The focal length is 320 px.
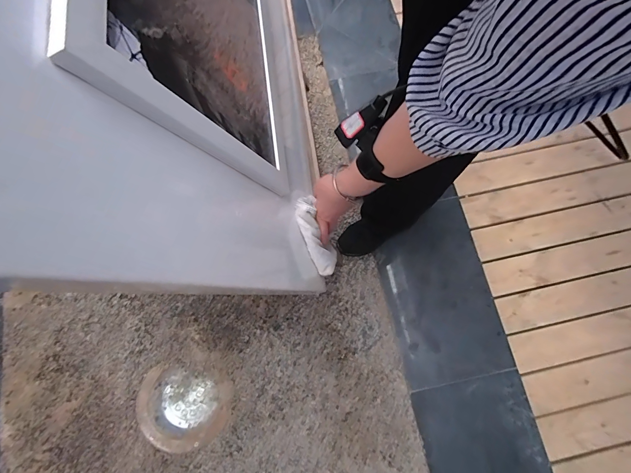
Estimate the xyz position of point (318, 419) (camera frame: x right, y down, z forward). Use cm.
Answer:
(0.9, 47.8, 83.4)

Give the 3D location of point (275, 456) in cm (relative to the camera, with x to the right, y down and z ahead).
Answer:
(-10.3, 56.1, 81.3)

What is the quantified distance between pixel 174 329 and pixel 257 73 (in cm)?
71.1

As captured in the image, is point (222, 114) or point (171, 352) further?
point (171, 352)

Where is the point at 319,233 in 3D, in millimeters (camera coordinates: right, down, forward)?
(7, -6, 540)

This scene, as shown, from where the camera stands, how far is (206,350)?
2.860 ft

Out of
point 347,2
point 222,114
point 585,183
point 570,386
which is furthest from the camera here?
point 347,2

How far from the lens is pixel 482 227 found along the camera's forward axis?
99.5cm

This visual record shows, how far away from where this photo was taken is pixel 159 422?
2.720ft

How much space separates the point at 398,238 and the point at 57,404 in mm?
1051

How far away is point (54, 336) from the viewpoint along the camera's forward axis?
2.985 feet

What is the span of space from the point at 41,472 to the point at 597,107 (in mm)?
1300

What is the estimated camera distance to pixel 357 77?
3.614 ft

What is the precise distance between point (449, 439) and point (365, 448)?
213 millimetres

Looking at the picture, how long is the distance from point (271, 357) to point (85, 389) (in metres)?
0.509

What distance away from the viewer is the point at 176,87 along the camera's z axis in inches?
11.97

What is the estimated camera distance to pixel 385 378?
859mm

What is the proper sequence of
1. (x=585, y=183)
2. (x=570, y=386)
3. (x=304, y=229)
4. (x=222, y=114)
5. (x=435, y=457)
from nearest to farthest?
(x=222, y=114) < (x=304, y=229) < (x=435, y=457) < (x=570, y=386) < (x=585, y=183)

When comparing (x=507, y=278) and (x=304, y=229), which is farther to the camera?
(x=507, y=278)

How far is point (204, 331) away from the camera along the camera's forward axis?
88.2 cm

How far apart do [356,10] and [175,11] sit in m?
1.062

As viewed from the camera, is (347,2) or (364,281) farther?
(347,2)

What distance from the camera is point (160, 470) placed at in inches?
32.16
